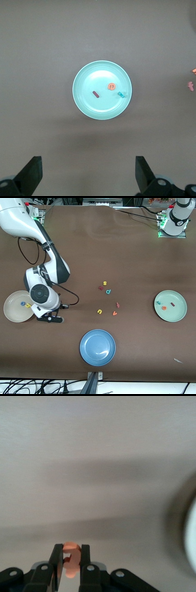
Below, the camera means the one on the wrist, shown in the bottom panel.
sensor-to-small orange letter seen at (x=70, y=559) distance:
6.0 inches
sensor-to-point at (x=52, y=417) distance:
8.0 inches
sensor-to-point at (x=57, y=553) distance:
5.5 inches
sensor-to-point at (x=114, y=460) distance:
8.9 inches
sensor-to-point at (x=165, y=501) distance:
9.7 inches
